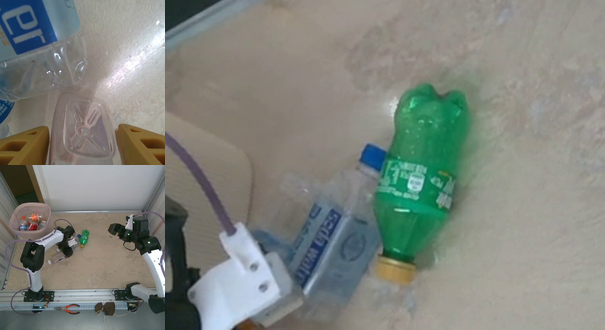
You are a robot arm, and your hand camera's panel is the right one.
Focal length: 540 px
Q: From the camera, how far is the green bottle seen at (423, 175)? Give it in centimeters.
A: around 41.1 cm
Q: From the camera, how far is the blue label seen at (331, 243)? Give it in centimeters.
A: around 45.1 cm
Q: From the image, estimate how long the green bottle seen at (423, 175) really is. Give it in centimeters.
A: around 14.1 cm
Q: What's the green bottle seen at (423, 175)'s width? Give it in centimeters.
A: around 5.9 cm
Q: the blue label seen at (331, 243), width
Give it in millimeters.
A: around 67 mm
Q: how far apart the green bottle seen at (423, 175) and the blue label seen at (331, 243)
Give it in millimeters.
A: around 98 mm
